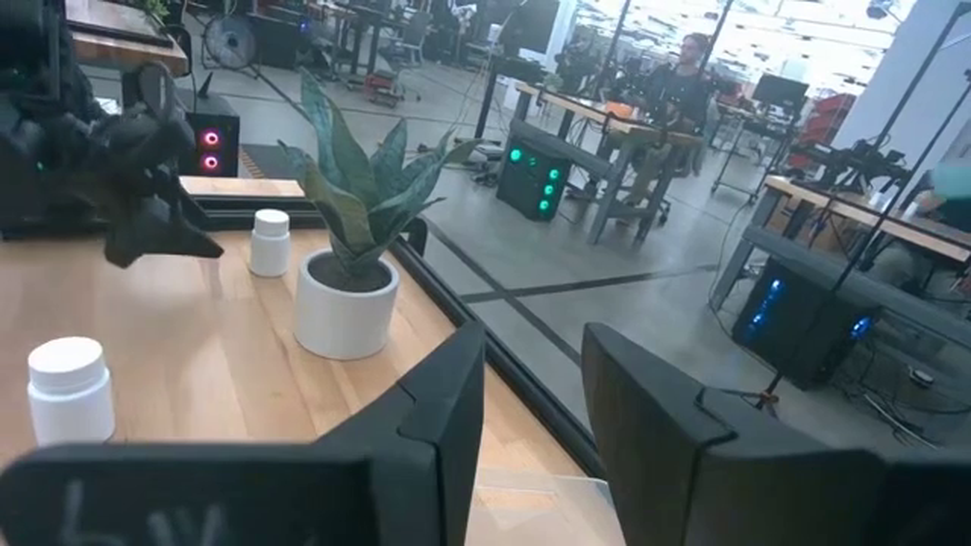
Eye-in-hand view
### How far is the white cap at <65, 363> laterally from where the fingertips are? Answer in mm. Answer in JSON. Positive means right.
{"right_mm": -267}

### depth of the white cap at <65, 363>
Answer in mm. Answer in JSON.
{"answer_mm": 298}

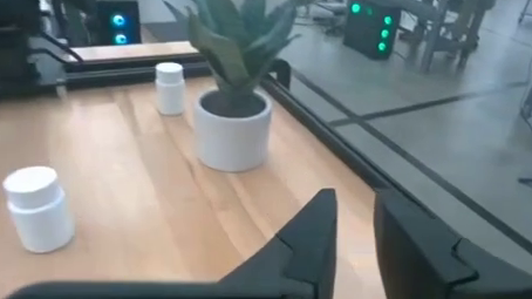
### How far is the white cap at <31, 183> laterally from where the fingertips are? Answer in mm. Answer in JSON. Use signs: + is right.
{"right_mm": -245}

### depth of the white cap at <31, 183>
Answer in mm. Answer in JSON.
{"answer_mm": 309}

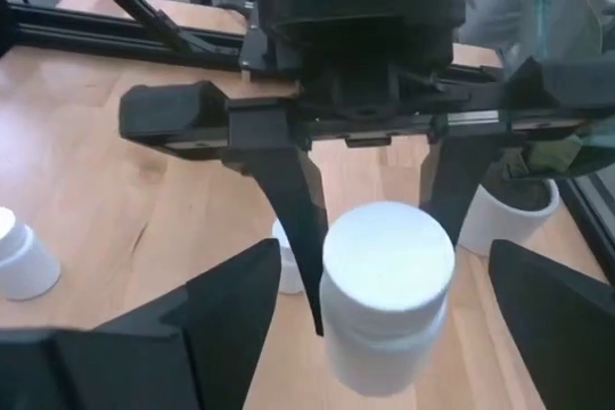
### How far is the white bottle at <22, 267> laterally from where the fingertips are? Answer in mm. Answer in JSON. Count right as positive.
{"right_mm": -241}

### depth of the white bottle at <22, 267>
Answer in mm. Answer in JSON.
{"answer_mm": 258}

